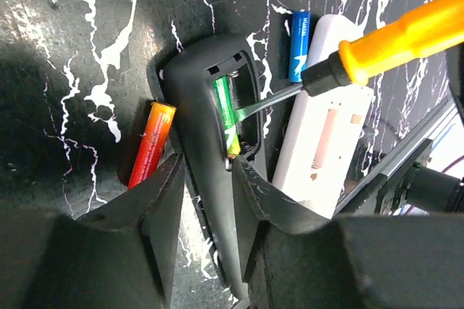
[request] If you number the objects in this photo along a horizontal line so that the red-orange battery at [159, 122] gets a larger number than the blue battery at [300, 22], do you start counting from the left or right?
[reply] right
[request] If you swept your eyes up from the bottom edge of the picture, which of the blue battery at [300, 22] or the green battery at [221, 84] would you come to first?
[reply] the green battery
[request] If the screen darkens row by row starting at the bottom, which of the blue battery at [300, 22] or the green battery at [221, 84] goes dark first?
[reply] the green battery
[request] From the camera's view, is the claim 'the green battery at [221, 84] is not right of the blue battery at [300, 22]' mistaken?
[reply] no
